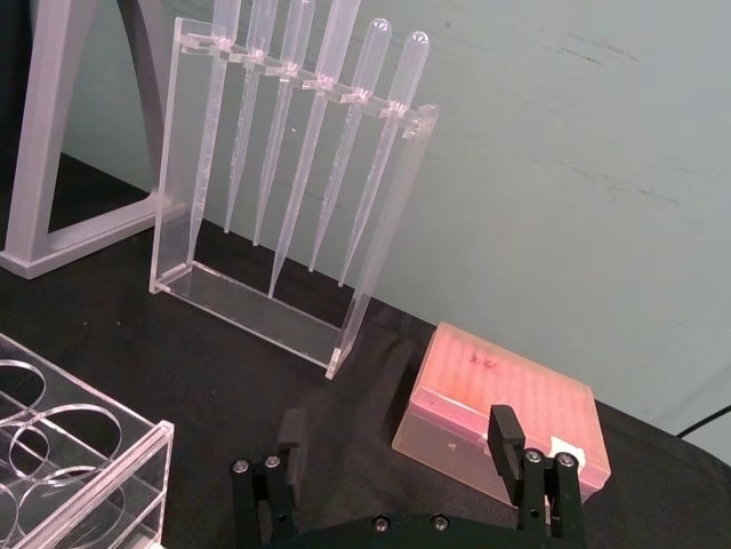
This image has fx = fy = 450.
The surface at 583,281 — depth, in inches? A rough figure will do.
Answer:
Around 23in
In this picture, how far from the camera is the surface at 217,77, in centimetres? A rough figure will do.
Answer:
Around 28cm
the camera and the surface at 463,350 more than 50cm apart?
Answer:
No
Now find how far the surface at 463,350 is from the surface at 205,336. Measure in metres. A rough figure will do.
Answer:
Around 0.18m
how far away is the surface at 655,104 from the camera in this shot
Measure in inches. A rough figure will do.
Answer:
Around 19in
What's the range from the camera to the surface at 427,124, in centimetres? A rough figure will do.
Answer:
Around 23cm
